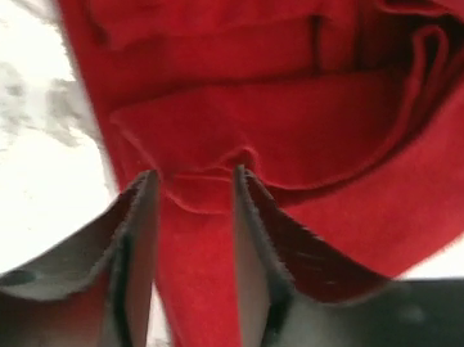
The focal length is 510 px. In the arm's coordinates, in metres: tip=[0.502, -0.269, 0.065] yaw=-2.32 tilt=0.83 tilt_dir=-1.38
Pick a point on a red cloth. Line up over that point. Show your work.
Red cloth: pixel (273, 14)
Spot straight below the gripper: (156, 162)
Gap right in the picture ≈ 0.058 m
Gap up in the picture ≈ 0.047 m
Picture right, in the arm's axes = (cos(yaw), sin(yaw)) = (cos(-2.32), sin(-2.32)) = (-0.681, -0.732)
Picture up, in the arm's axes = (-sin(yaw), cos(yaw)) = (0.732, -0.681)
Move = gap right · picture right + gap up · picture up = 0.058 · (-0.681, -0.732) + 0.047 · (0.732, -0.681) = (-0.005, -0.074) m
New position = tip + move = (0.502, -0.269) + (-0.005, -0.074) = (0.497, -0.343) m
Distance to move = √((-0.005)² + (-0.074)²) = 0.074 m
Lined up before moving (within 0.02 m)? 0.074 ≥ 0.02, so no
